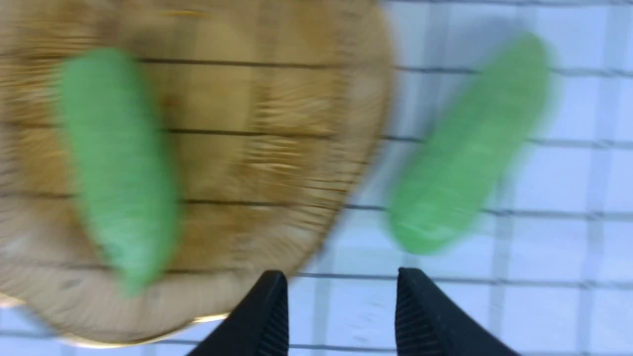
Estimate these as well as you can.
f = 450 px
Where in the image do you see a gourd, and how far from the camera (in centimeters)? (x=470, y=143), 21.4 cm
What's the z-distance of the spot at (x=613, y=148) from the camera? 24.3 cm
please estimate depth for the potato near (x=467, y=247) Potato not found
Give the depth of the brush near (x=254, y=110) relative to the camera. No brush in view
